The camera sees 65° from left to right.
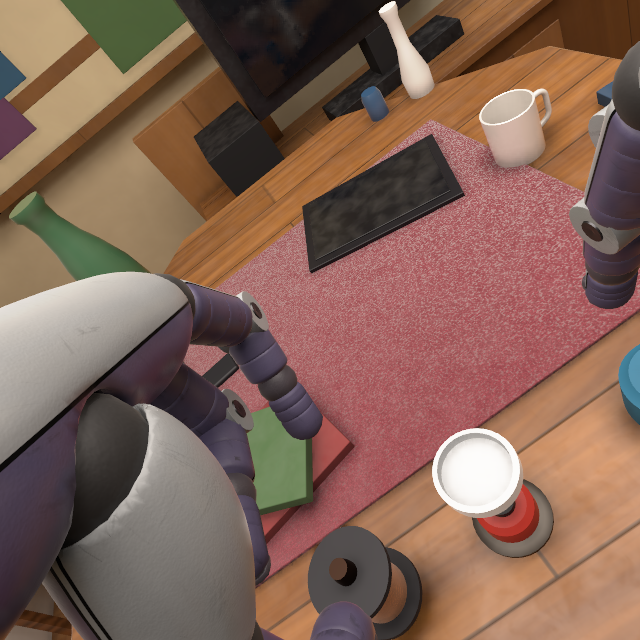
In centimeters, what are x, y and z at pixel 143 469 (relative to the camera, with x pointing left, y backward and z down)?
(2.7, -7.7, 2.3)

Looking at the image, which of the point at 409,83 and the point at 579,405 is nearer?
the point at 579,405

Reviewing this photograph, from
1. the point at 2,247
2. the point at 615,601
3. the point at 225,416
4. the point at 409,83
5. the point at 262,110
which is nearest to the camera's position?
the point at 225,416

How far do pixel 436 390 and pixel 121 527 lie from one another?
727 mm

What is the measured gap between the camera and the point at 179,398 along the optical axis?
0.157m

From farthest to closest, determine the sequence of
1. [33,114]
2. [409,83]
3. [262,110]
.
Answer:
1. [33,114]
2. [262,110]
3. [409,83]

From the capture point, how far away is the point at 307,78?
175.9 centimetres

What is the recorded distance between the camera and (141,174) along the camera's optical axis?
2.422 meters

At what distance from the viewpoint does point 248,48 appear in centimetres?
162.4

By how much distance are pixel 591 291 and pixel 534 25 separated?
2.016 m

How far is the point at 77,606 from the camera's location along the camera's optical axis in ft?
0.248

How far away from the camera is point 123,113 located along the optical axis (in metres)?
2.249

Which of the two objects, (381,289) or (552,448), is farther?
(381,289)

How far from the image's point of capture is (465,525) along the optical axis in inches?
25.03

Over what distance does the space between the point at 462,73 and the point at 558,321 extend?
4.508 ft

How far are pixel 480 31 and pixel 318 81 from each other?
0.911 meters

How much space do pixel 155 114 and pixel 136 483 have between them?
99.75 inches

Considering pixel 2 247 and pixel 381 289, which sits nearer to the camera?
pixel 381 289

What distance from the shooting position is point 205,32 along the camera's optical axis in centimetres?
157.2

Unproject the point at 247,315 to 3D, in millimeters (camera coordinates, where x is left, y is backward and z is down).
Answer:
(25, -174, -2)

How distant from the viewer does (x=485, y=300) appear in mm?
818

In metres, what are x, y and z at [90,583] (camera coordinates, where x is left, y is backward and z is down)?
(0.034, -0.074, 0.039)

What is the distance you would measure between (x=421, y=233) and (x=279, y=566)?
653mm
